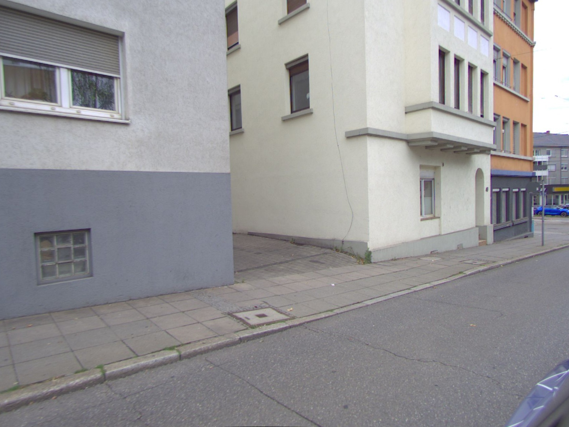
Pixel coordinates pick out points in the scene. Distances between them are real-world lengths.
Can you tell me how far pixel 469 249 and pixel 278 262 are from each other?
8687 millimetres

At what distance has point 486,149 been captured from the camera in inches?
575

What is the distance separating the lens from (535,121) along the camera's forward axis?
72.2 ft

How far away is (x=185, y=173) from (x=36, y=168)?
2222 mm

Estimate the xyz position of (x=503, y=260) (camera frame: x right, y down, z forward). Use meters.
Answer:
(6.72, 1.40, 11.26)

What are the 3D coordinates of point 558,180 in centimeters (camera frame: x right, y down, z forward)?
(5591, -655, 7551)

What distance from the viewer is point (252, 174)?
555 inches

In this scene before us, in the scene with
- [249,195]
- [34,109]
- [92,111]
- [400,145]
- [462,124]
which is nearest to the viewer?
[34,109]

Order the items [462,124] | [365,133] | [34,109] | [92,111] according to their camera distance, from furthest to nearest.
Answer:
[462,124]
[365,133]
[92,111]
[34,109]

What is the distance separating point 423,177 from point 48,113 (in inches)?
459

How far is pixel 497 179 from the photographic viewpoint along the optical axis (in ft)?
58.5

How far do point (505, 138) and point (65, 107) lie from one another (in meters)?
19.9

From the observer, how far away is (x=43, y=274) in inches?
198

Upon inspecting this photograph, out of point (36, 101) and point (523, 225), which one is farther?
point (523, 225)

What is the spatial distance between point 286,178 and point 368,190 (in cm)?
344

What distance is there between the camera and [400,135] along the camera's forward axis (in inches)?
441

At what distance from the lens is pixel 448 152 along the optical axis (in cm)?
1371

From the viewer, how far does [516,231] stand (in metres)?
20.1

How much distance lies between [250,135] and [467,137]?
785 cm

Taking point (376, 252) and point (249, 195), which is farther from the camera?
point (249, 195)

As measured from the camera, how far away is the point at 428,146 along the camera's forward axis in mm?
12550

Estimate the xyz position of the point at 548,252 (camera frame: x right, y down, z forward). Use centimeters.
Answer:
(1030, 148, 1442)
